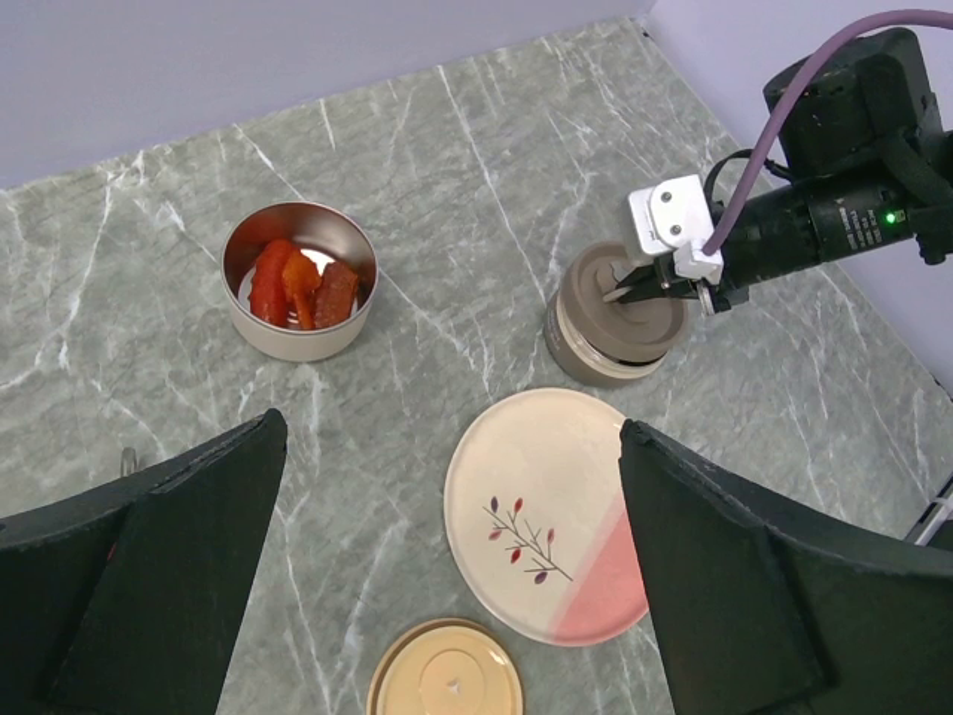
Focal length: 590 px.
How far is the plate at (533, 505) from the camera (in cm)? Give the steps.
True size ≈ 20.1 cm
Edges: (524, 393), (556, 644)
Size in the image = √((556 - 524)² + (644 - 393)²) = 253 px
Distance = focal length · true size / size in the image = 590 · 20.1 / 253 = 46.9 cm
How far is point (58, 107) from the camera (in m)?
0.438
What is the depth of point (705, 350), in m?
0.611
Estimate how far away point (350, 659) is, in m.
0.407
